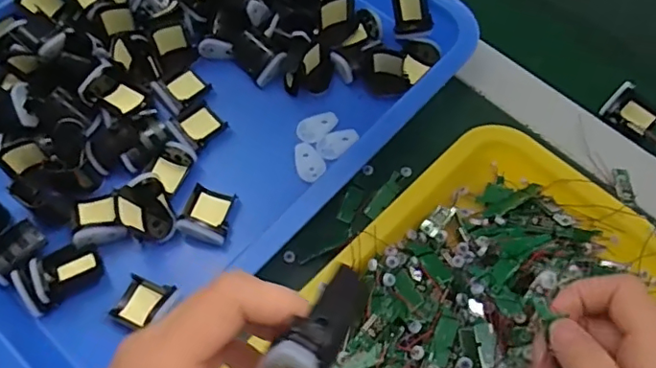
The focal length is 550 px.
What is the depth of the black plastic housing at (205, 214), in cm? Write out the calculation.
Opposite edges: (215, 191), (199, 240)
Actual size ≈ 3.8 cm
Apparent size = √((215 - 199)² + (240 - 191)²) = 52 px
Depth = focal length × actual size / apparent size = 550 × 3.8 / 52 = 40.2 cm
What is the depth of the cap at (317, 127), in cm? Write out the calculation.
Opposite edges: (298, 138), (334, 113)
Actual size ≈ 3.6 cm
Apparent size = √((334 - 298)² + (138 - 113)²) = 44 px
Depth = focal length × actual size / apparent size = 550 × 3.6 / 44 = 45.0 cm
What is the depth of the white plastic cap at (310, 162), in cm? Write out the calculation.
Opposite edges: (308, 143), (308, 182)
Actual size ≈ 3.1 cm
Apparent size = 182 - 143 = 39 px
Depth = focal length × actual size / apparent size = 550 × 3.1 / 39 = 43.7 cm
